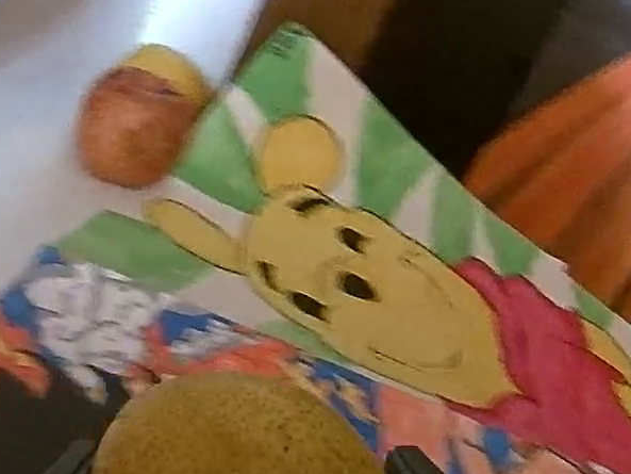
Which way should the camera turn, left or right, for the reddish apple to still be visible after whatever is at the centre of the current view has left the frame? Left
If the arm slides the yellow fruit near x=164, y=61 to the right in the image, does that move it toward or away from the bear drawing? Toward
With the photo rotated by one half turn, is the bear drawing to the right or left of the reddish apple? Left
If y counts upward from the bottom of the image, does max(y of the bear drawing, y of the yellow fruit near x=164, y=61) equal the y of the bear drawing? No
